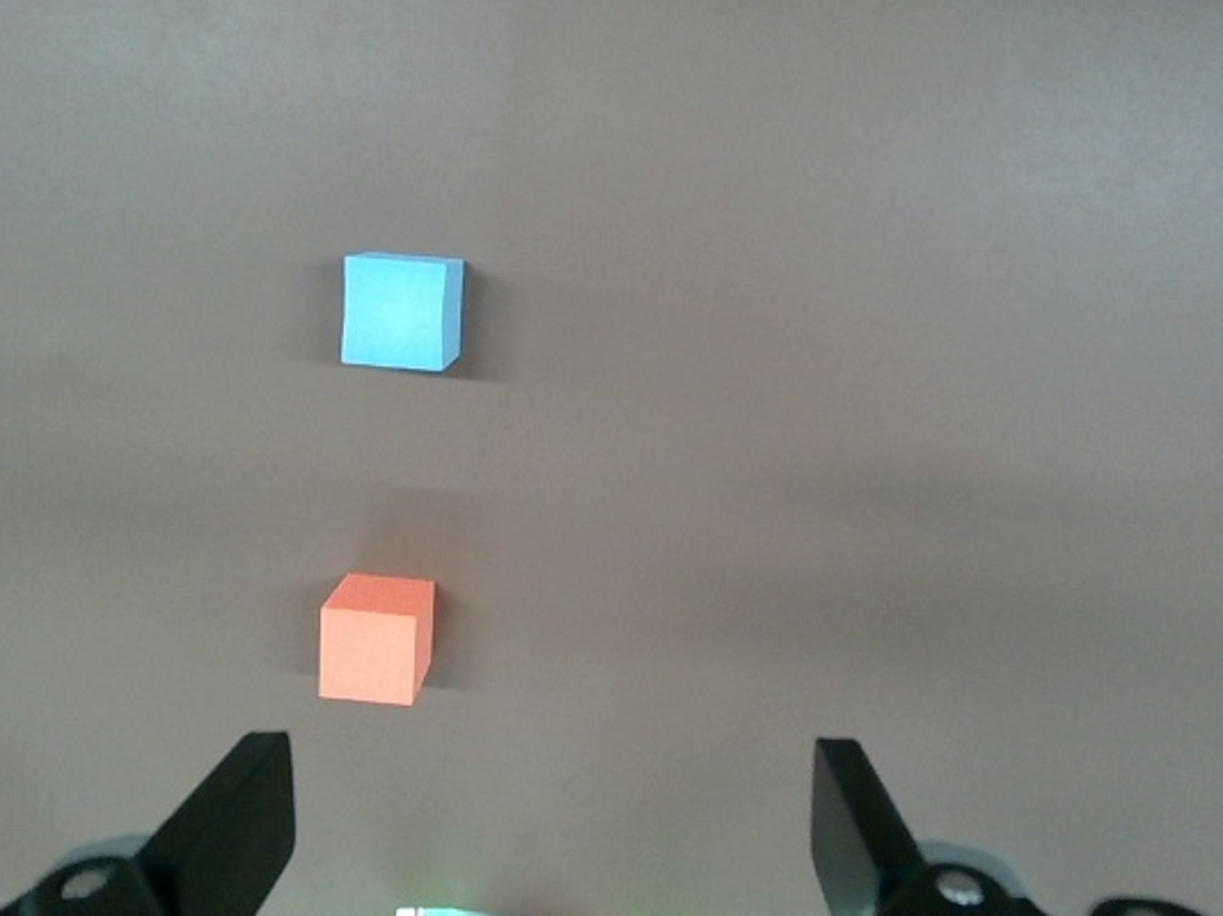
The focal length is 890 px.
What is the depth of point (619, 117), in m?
0.540
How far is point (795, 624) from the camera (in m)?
0.623
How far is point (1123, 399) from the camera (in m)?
0.587
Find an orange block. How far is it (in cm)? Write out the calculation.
Location: (376, 640)
Endpoints: (370, 701), (382, 575)
Span in the image = √((382 - 370)² + (701 - 575)²) = 127 px
Real span ≈ 8.3 cm
Depth = focal length · real span / span in the image = 890 · 8.3 / 127 = 58.2 cm
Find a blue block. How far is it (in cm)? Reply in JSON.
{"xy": [404, 312], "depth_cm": 50.5}
